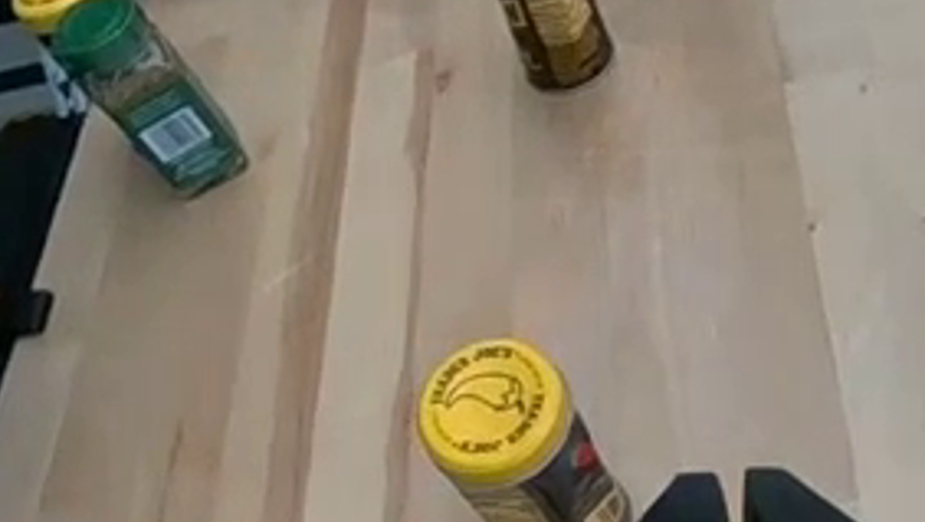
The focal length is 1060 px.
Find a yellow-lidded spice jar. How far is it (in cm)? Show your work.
Pixel: (503, 431)
Endpoints: (472, 506), (580, 415)
Span in the image = √((580 − 472)² + (506 − 415)²) = 141 px
Physical span ≈ 4.7 cm
Distance from the camera = focal length × physical span / span in the image = 1060 × 4.7 / 141 = 35.3 cm
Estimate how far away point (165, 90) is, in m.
0.53
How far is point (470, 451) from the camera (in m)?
0.33
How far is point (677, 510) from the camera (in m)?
0.10
